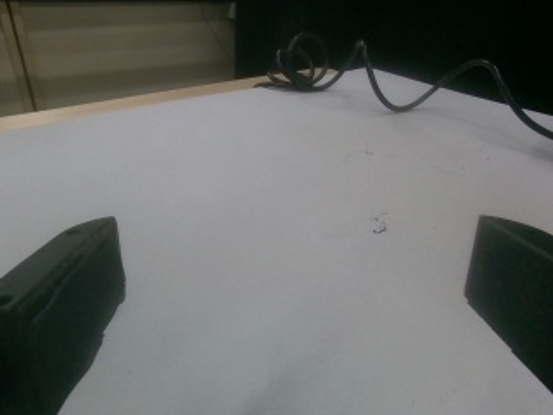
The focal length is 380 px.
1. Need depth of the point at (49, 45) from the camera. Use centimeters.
Approximately 119.4 cm.
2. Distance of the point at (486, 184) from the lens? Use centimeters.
Approximately 33.8 cm.
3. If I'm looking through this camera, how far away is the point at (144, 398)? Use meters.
Approximately 0.145 m.
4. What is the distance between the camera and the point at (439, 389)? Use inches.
Approximately 6.5 in.
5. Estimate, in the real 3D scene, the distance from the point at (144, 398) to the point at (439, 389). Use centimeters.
Approximately 12.5 cm.
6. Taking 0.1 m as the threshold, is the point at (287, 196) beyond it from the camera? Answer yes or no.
Yes.
